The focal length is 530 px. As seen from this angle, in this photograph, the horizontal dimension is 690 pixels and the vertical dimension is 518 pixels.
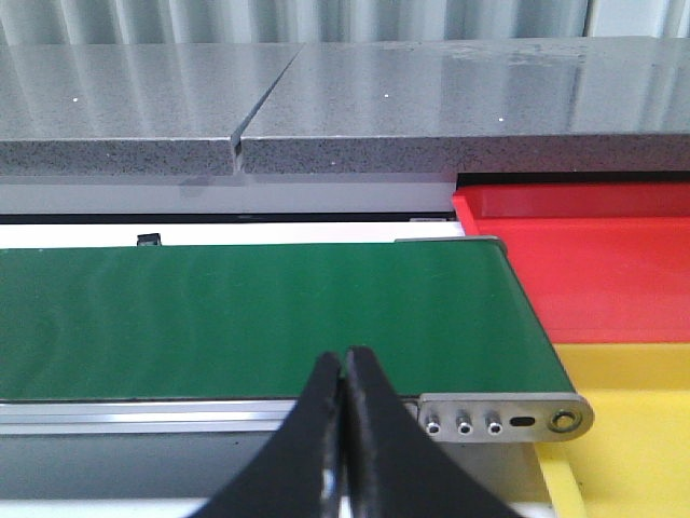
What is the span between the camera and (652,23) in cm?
103.0

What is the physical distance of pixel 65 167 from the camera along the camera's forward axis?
53.9cm

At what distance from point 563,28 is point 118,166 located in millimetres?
911

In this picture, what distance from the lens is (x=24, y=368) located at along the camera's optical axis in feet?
0.906

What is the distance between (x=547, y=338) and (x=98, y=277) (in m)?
0.279

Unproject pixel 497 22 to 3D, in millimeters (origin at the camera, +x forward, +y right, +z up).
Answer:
(1055, 307, 442)

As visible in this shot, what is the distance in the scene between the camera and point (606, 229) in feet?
1.753

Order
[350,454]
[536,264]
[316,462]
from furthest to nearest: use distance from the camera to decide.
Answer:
1. [536,264]
2. [350,454]
3. [316,462]

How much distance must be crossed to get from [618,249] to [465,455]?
0.311m

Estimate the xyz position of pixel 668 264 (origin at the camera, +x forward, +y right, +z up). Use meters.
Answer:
(0.473, 0.289, -0.016)

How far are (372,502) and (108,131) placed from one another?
55.9 centimetres

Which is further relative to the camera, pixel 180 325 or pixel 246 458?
pixel 180 325

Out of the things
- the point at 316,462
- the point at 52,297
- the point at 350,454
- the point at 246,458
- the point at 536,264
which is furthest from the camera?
the point at 536,264

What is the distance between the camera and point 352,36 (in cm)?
106.9

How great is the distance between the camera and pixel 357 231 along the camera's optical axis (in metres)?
0.550

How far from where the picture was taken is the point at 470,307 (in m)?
0.314

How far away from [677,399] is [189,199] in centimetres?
46.9

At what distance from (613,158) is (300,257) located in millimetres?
337

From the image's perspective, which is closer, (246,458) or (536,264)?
(246,458)

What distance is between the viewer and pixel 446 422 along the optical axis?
252 millimetres

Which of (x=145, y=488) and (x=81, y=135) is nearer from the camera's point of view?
(x=145, y=488)

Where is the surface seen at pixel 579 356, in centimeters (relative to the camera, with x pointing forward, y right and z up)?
(34.0, 15.1, -7.0)

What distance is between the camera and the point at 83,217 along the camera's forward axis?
23.20 inches
